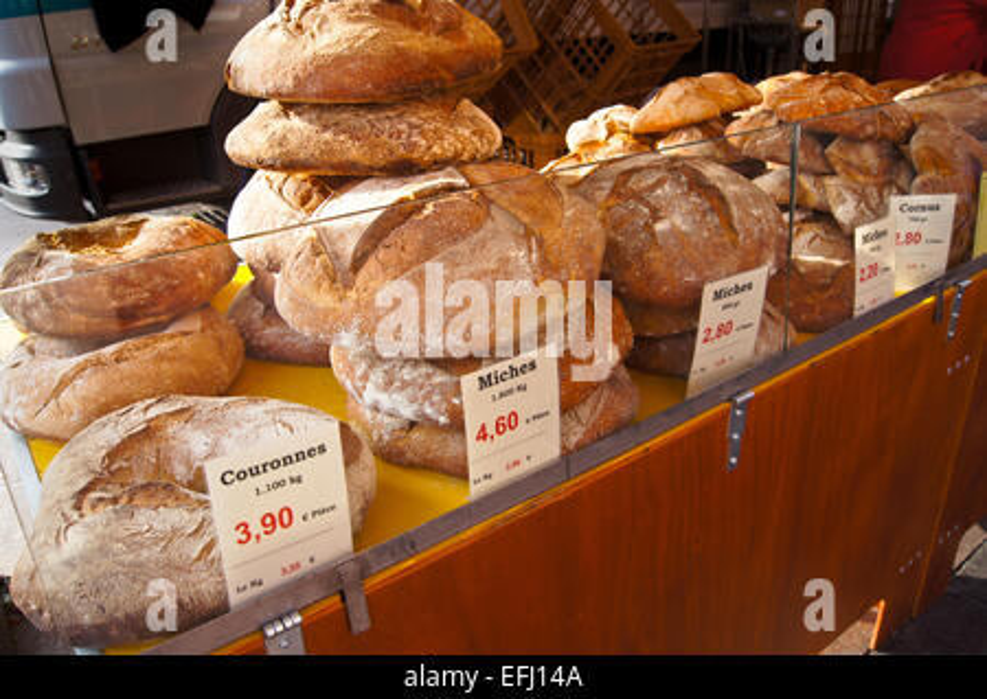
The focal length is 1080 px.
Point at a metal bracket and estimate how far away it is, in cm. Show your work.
Location: (738, 428)
Edge pixels: (729, 470), (746, 391)
Apparent span = √((746 - 729)² + (470 - 391)²) = 81 px
Actual span ≈ 10.3 cm
Depth = focal length × actual span / apparent span = 1080 × 10.3 / 81 = 137.3 cm
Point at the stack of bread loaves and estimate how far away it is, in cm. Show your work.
Location: (674, 211)
Edge pixels: (656, 93), (687, 373)
Apparent span = √((687 - 656)² + (373 - 93)²) = 282 px
Actual span ≈ 35.1 cm
Depth = focal length × actual span / apparent span = 1080 × 35.1 / 282 = 134.4 cm
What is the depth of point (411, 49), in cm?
125.8
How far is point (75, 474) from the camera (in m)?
1.039
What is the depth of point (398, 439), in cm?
121.9
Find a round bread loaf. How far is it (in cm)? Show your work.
Location: (152, 516)
Edge pixels: (16, 603), (305, 406)
Apparent span = √((305 - 16)² + (603 - 406)²) = 350 px
Actual span ≈ 32.6 cm
Depth = focal length × actual span / apparent span = 1080 × 32.6 / 350 = 100.6 cm
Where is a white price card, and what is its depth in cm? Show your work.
Location: (279, 509)
Edge pixels: (231, 605), (334, 424)
Apparent span = √((334 - 231)² + (605 - 424)²) = 208 px
Actual span ≈ 19.5 cm
Depth = focal length × actual span / apparent span = 1080 × 19.5 / 208 = 101.2 cm
